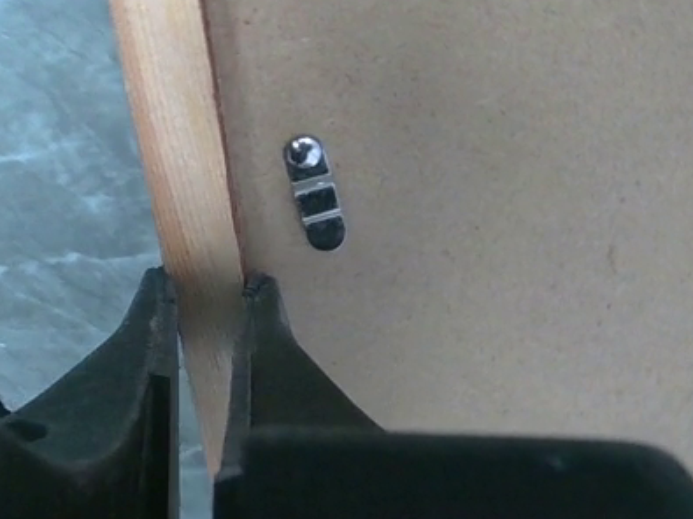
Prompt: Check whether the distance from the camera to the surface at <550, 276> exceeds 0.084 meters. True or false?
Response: true

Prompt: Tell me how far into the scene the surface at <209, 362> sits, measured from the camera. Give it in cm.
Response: 9.7 centimeters

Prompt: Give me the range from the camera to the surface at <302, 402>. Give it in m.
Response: 0.086 meters

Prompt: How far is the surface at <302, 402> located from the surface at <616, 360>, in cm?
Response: 11.7 centimeters

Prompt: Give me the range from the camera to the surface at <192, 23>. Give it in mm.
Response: 122 millimeters

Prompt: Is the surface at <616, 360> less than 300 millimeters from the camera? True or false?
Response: true

